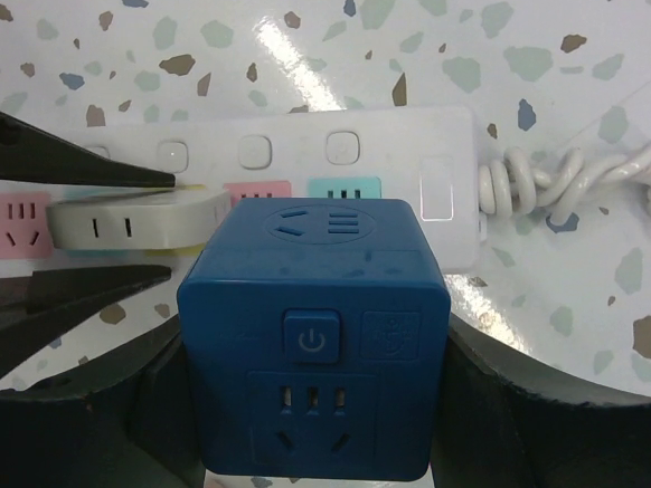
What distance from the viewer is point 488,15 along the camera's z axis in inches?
8.92

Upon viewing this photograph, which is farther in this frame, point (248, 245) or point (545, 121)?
point (545, 121)

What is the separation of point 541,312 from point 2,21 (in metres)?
0.347

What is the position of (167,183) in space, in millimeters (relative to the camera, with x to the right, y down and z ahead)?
(-70, -27, 195)

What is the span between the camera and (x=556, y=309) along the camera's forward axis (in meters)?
0.222

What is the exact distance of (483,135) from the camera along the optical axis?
22.7 cm

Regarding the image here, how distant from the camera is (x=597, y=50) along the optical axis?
8.68 inches

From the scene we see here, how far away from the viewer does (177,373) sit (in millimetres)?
97

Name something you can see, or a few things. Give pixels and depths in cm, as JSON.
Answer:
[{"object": "teal socket", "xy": [340, 188], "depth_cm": 20.5}, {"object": "power strip", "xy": [447, 175], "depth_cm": 19.9}]

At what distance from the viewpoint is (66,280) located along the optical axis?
0.571 feet

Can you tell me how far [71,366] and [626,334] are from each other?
0.302 m

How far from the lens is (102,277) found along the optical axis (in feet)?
0.602

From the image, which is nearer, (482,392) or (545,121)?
(482,392)

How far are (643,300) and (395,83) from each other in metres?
0.167

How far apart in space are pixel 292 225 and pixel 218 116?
147 mm

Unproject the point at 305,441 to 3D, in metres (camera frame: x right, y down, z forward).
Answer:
(-0.005, 0.048, 0.105)

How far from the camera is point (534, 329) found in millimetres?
223

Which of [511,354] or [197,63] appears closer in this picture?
[511,354]
